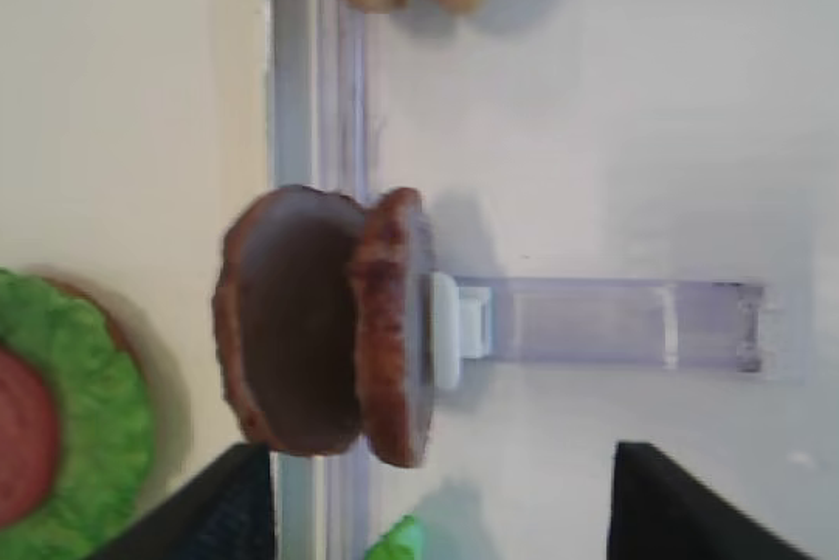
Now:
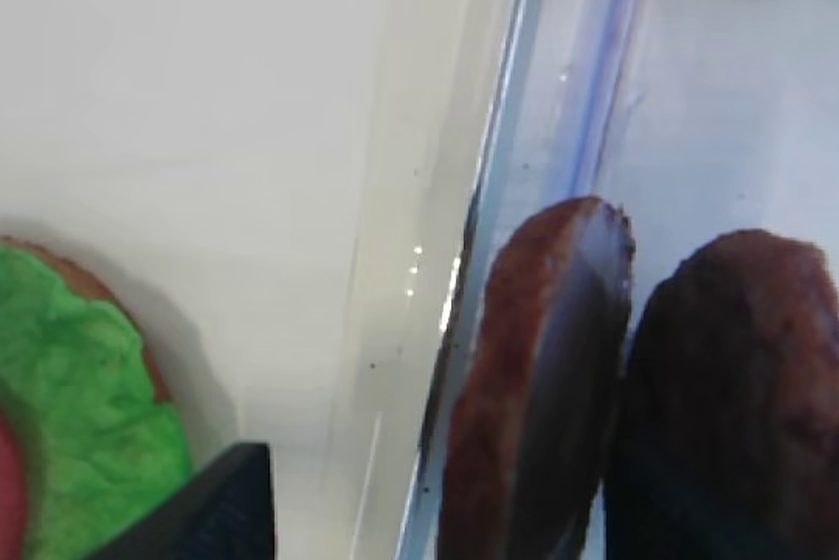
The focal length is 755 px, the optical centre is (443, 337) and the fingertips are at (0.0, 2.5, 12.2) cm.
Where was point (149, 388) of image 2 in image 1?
[111, 343]
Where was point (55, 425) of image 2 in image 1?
[65, 374]
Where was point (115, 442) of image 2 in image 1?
[99, 379]
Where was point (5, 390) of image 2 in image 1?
[36, 358]
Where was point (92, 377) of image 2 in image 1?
[80, 342]
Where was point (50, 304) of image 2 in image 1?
[49, 303]
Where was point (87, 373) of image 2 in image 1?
[77, 340]
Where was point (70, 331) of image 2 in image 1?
[64, 317]
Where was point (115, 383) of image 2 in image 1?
[91, 342]
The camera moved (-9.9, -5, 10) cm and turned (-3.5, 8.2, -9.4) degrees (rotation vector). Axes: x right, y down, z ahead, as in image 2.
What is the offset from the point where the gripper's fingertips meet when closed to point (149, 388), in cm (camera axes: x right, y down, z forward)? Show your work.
Same point in image 1: (111, 343)
Lens distortion: small
Without the rotation = (111, 343) rotated by (3.5, -8.2, 9.4) degrees = (-21, 227)
Parallax in x = -21 - 149 = -170 px
Pixels from centre = -21 - 443 = -464 px
Depth = (focal length · move right - pixels from centre · move ahead) / parallax = (755 · (-9.9) - (-464) · 10) / (-170) = (-7474.5 - (-4640)) / (-170) = -2834.5 / (-170) = 16.7 cm
Right of the camera = (x - centre x) · depth / focal length = (149 - 443) · 16.7 / 755 = -6.5 cm
Down from the camera = (y - centre y) · depth / focal length = (388 - 337) · 16.7 / 755 = 1.1 cm
From the fingertips = (right, down, depth) - fingertips = (-6.5, 1.1, 16.7) - (0.0, 2.5, 12.2) = (-6.5, -1.4, 4.5) cm
Would the fingertips close on that exact spot? no
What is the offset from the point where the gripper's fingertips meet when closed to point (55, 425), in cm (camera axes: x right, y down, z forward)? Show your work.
Same point in image 1: (65, 374)
Lens distortion: small
Without the rotation = (65, 374) rotated by (3.5, -8.2, 9.4) degrees = (-79, 252)
Parallax in y = 252 - 425 = -173 px
Pixels from centre = 252 - 337 = -85 px
Depth = (focal length · move down - pixels from centre · move ahead) / parallax = (755 · (-5) - (-85) · 10) / (-173) = (-3775 - (-850)) / (-173) = -2925 / (-173) = 16.9 cm
Right of the camera = (x - centre x) · depth / focal length = (55 - 443) · 16.9 / 755 = -8.7 cm
Down from the camera = (y - centre y) · depth / focal length = (425 - 337) · 16.9 / 755 = 2.0 cm
From the fingertips = (right, down, depth) - fingertips = (-8.7, 2.0, 16.9) - (0.0, 2.5, 12.2) = (-8.7, -0.5, 4.7) cm
Would the fingertips close on that exact spot? no
